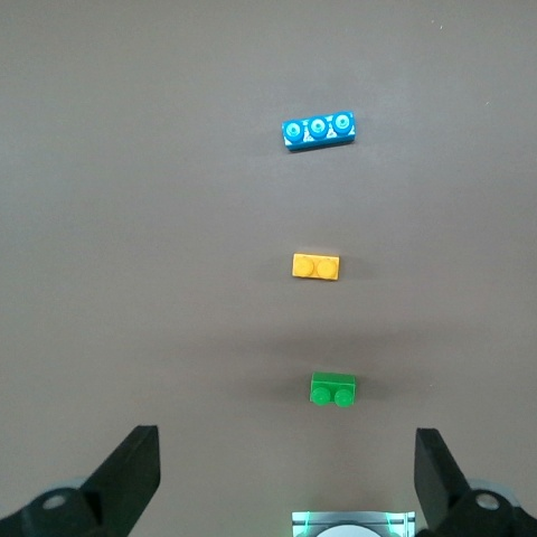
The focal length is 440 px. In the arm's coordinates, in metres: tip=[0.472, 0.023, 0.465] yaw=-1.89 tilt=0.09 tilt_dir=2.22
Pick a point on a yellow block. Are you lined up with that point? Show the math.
Yellow block: pixel (321, 267)
Going straight down, the gripper lands at: (326, 266)
Error right in the image ~ -0.007 m
Error up in the image ~ -0.002 m
Image right, in the arm's axes = (cos(yaw), sin(yaw)) = (cos(-1.89), sin(-1.89)) = (-0.314, -0.949)
Image up, in the arm's axes = (-sin(yaw), cos(yaw)) = (0.949, -0.314)
Move = error right * image right + error up * image up = -0.007 * (-0.314, -0.949) + (-0.002) * (0.949, -0.314) = (0.000, 0.007) m
Target = tip + move = (0.472, 0.023) + (0.000, 0.007) = (0.472, 0.030) m
Length of the move = sqrt(0.000**2 + 0.007**2) = 0.007 m
Lined up (within 0.02 m)? 0.007 < 0.02, so yes
